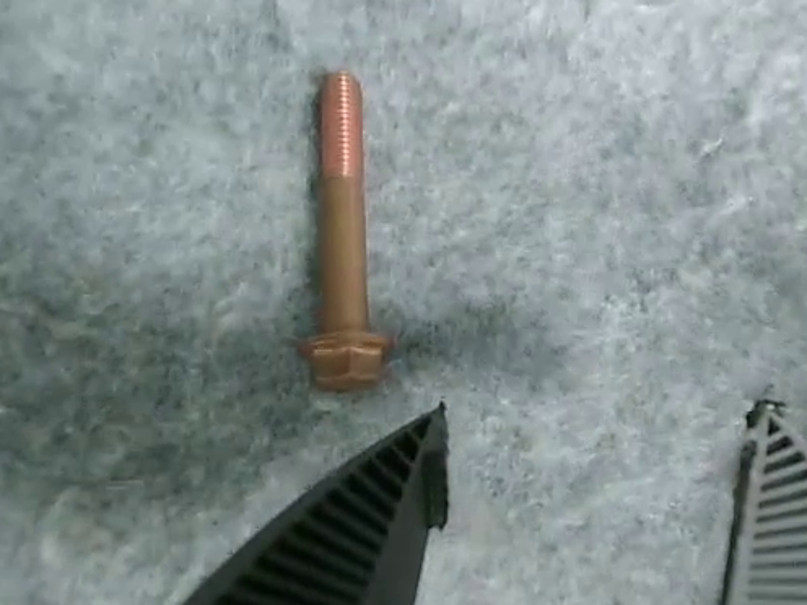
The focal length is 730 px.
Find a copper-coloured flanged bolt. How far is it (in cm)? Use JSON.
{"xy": [347, 353], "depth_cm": 15.3}
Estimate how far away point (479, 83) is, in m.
0.186
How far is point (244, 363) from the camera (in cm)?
16.2
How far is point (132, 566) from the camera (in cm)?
15.0
